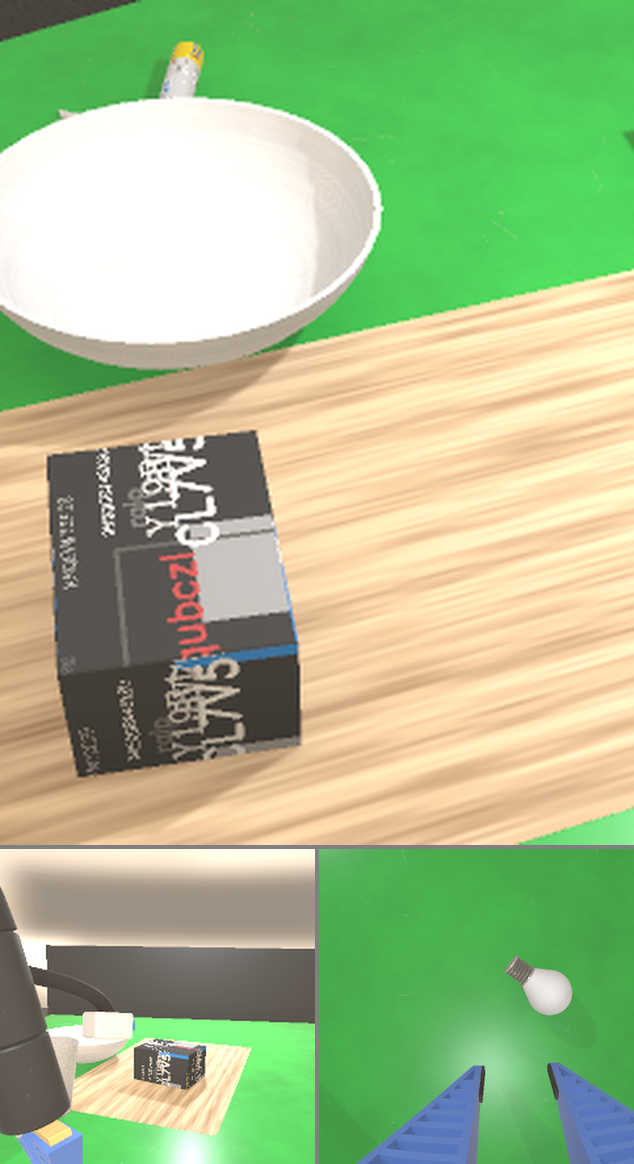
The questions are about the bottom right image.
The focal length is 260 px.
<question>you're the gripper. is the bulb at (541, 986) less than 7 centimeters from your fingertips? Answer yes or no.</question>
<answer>yes</answer>
